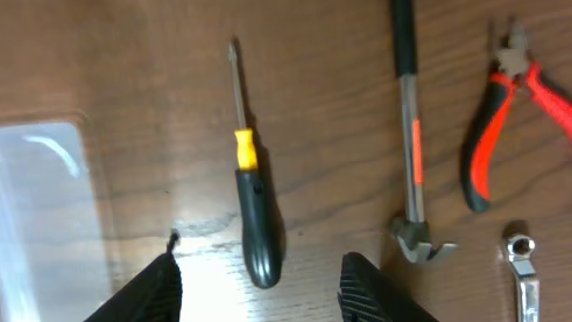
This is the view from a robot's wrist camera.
Can you tell how far the spot at (43,294) is from the camera in centimeters? Just the number.
25.3
the depth at the spot at (235,280) in centimeters? Just the number.
25.4
Give me the range from the camera to the spot at (480,117). (Unit: centimeters) Just the number.
23.0
delta depth the spot at (422,48) vs the spot at (147,295) in centimeters? Just the number.
15.0
How far back from the spot at (138,308) is the spot at (445,200) along the optical axis in centimeters? Just the number.
17.5
